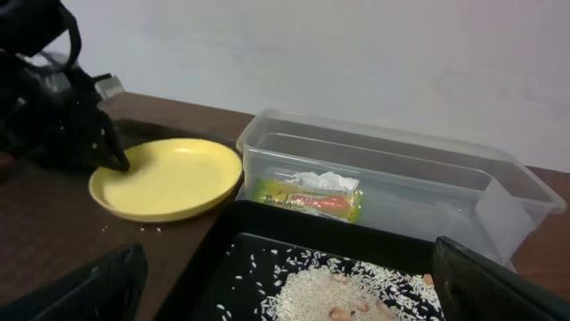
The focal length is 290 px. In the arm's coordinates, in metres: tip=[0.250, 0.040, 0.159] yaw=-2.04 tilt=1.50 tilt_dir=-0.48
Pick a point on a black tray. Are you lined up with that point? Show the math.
Black tray: at (260, 226)
Where the gripper would land if lowered vertically: below the picture
Offset right in the picture ~ -0.013 m
Offset up in the picture ~ 0.180 m
Picture right, in the arm's axes = (cos(yaw), sin(yaw)) = (cos(-2.04), sin(-2.04)) = (-0.452, -0.892)
Picture up, in the arm's axes = (-sin(yaw), cos(yaw)) = (0.892, -0.452)
Move = offset right * picture right + offset up * picture up = -0.013 * (-0.452, -0.892) + 0.180 * (0.892, -0.452) = (0.166, -0.070) m
New position = tip + move = (0.250, 0.040) + (0.166, -0.070) = (0.416, -0.030) m
Distance to move = sqrt(0.166**2 + (-0.070)**2) = 0.180 m
Lined up (within 0.02 m)? 0.180 >= 0.02, so no
